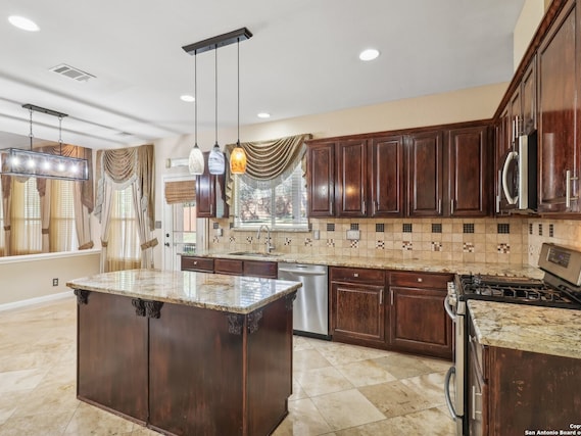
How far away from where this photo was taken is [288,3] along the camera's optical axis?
2.15 metres

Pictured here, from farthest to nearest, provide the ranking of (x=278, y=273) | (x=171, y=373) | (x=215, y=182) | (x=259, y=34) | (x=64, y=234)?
(x=64, y=234), (x=215, y=182), (x=278, y=273), (x=259, y=34), (x=171, y=373)

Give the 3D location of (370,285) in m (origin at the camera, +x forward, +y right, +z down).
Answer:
(3.46, 0.84, 0.71)

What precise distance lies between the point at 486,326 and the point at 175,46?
2895 mm

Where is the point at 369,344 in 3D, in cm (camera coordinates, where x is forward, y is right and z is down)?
(349, 84, 136)

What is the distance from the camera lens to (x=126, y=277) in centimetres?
257

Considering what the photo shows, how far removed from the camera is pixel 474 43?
106 inches

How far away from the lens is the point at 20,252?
688 centimetres

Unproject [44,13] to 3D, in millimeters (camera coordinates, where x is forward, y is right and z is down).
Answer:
(2206, -1689, -1400)

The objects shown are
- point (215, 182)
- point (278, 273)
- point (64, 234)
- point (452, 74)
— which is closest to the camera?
point (452, 74)

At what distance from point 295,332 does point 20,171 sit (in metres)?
3.98

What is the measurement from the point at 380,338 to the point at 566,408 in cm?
221

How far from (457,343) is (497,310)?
0.43 m

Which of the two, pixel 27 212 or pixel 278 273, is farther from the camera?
pixel 27 212

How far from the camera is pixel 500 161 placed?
273cm

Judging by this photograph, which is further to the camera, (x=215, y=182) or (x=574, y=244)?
(x=215, y=182)

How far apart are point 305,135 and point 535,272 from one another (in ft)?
9.66

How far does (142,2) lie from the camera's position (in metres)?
2.12

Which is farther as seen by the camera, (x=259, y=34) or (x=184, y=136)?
(x=184, y=136)

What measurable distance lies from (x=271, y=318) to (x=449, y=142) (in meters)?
2.60

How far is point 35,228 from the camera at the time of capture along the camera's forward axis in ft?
22.2

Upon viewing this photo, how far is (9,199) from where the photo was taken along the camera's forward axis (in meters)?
6.85

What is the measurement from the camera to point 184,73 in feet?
10.4
